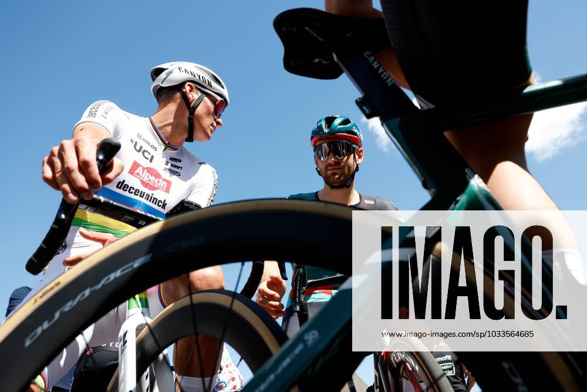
the sunglasses lens near (333, 147) distance from the bicycle saddle near (324, 40) ... 48 inches
depth separation the bicycle saddle near (324, 40) to the teal green helmet near (336, 130) ... 48 inches
the sunglasses lens near (333, 147) vs pixel (516, 322) depth delta ... 56 inches
the teal green helmet near (336, 130) ↔ pixel (516, 322) distance ... 59 inches
